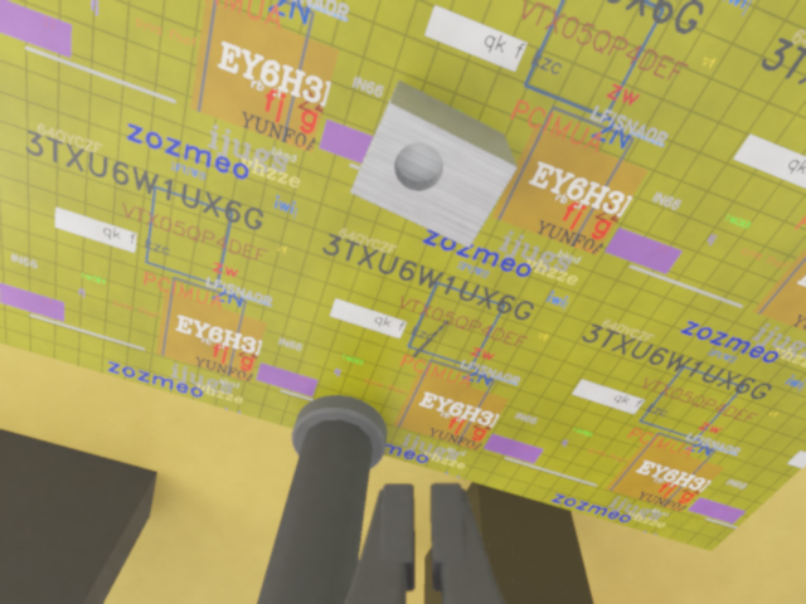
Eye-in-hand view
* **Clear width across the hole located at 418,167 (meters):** 0.03
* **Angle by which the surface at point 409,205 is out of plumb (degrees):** 90
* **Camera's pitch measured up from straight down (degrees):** 31
